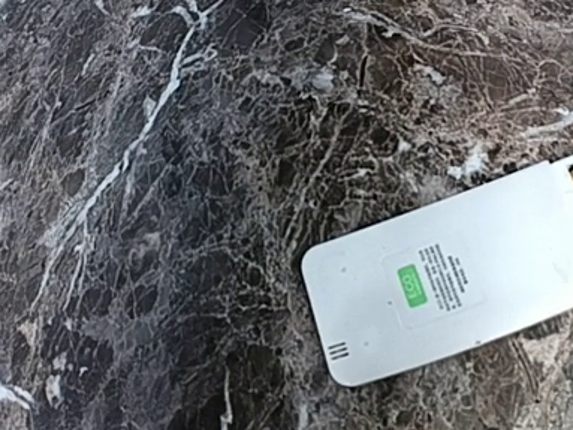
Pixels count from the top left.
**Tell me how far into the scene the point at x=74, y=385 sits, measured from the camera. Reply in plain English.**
Along the camera's viewing axis, the point at x=74, y=385 is 22.8 centimeters out.

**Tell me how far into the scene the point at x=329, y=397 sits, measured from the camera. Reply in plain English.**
Along the camera's viewing axis, the point at x=329, y=397 is 19.0 centimeters out.

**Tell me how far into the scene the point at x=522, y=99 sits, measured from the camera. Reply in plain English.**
Along the camera's viewing axis, the point at x=522, y=99 is 19.9 centimeters out.

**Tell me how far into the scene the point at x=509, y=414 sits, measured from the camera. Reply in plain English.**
Along the camera's viewing axis, the point at x=509, y=414 is 16.6 centimeters out.

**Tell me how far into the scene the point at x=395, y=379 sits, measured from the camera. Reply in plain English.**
Along the camera's viewing axis, the point at x=395, y=379 is 18.4 centimeters out.

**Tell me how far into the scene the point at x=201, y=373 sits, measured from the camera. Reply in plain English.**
Along the camera's viewing axis, the point at x=201, y=373 is 21.0 centimeters out.

